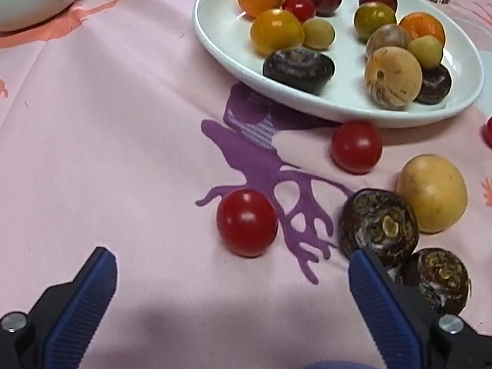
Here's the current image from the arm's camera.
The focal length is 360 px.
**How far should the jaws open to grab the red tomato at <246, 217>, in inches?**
approximately 1.1 in

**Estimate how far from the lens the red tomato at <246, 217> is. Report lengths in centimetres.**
approximately 16.1 cm

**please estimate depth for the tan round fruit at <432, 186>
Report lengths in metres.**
approximately 0.168 m

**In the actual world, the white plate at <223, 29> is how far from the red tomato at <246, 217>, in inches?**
approximately 7.5 in

